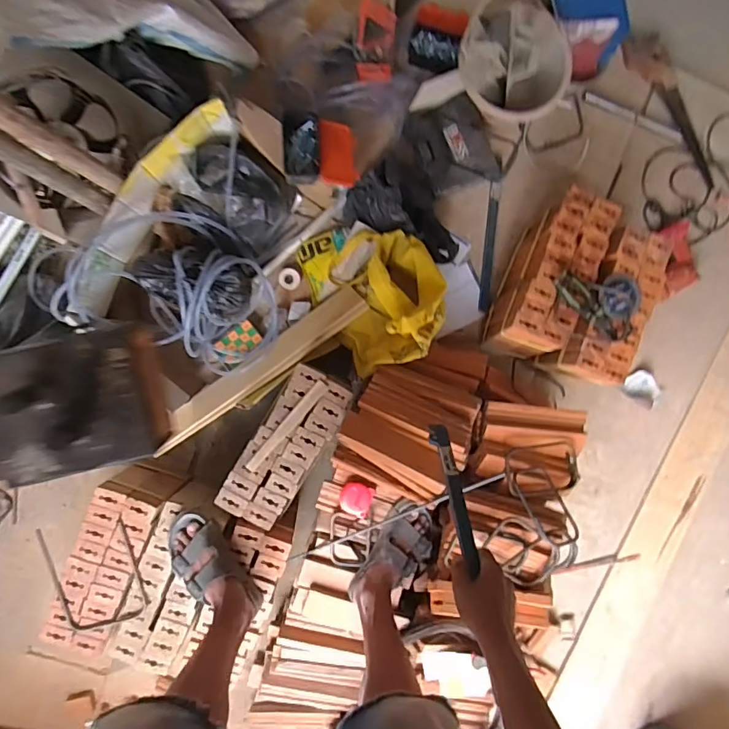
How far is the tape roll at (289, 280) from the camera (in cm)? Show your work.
Endpoints: (289, 267), (289, 291)
Actual size ≈ 6.1 cm
Size in pixels = 291 − 267 = 24 px
Focal length ≈ 480 px
Distance = focal length × actual size ÷ size in pixels = 480 × 6.1 ÷ 24 = 122.0 cm
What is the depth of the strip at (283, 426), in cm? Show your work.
Endpoints: (326, 382), (249, 471)
Actual size ≈ 25.0 cm
Size in pixels = √((326 − 249)² + (471 − 382)²) = 118 px
Distance = focal length × actual size ÷ size in pixels = 480 × 25.0 ÷ 118 = 101.7 cm
